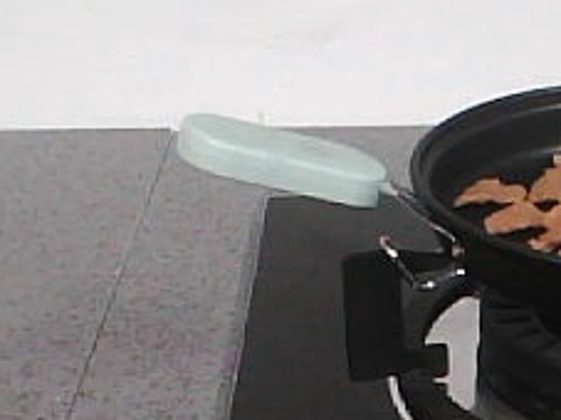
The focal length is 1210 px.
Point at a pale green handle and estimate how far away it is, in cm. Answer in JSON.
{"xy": [290, 161], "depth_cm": 36.0}
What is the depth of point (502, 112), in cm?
46.9
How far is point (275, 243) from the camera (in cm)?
55.8
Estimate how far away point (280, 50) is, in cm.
66.3
